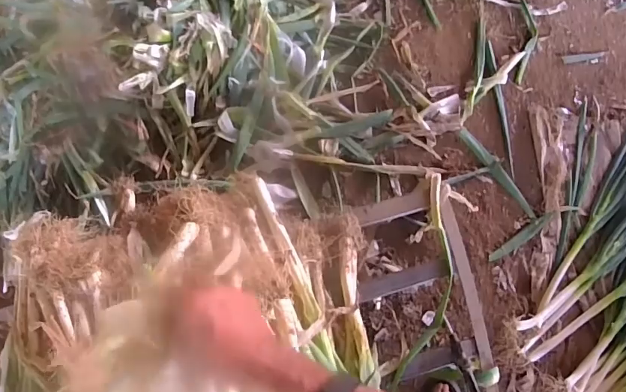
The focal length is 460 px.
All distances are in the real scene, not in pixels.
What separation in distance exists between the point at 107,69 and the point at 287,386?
106.7 cm

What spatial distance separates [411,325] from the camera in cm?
114.0

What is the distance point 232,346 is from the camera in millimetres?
352

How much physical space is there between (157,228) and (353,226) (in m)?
0.39

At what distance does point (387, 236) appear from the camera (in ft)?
3.95

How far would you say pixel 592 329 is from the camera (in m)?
1.04

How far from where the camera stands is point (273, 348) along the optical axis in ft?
1.22

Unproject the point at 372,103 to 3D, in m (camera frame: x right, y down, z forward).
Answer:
(0.177, -0.263, 1.298)

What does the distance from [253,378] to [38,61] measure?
4.033 feet

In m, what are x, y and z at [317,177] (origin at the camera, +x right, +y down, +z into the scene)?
(0.012, -0.049, 1.223)

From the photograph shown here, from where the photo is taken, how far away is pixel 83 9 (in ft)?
3.84

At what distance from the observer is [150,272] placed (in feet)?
2.11

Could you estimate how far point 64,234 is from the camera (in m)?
0.74

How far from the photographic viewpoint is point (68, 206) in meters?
1.19

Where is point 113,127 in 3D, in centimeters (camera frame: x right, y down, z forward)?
(-53.7, -19.7, 117.7)
